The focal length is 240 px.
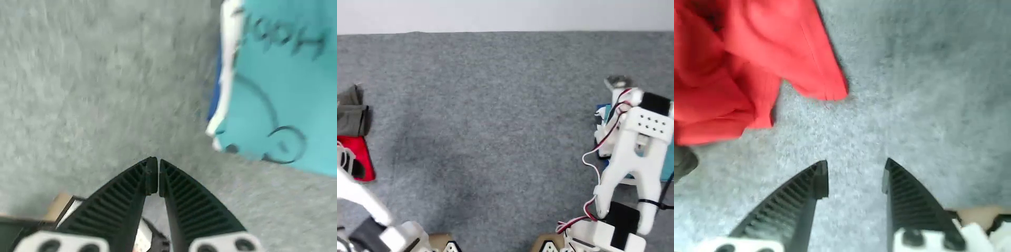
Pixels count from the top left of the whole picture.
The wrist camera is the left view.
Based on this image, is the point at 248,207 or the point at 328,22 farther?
the point at 248,207

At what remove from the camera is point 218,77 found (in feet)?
0.604

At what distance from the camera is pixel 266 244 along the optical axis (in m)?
0.282

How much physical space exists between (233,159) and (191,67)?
0.322ft

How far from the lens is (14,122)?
0.221 m

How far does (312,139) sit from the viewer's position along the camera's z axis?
0.158m

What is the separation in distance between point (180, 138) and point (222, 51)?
0.085 metres

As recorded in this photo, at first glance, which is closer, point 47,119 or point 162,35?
point 162,35

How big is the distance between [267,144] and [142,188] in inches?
3.68

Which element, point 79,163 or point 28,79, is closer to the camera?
point 28,79

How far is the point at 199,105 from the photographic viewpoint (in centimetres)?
20.5

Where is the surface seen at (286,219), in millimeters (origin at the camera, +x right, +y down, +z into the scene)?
(124, 103, 262)

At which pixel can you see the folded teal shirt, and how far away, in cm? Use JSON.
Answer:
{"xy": [284, 78], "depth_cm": 14.9}

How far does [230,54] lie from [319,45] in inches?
2.03

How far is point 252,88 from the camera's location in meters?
0.153

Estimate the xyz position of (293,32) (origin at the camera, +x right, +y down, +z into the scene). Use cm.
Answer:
(7.1, -5.6, 14.1)

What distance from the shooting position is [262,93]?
0.153 meters

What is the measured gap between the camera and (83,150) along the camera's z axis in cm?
22.7
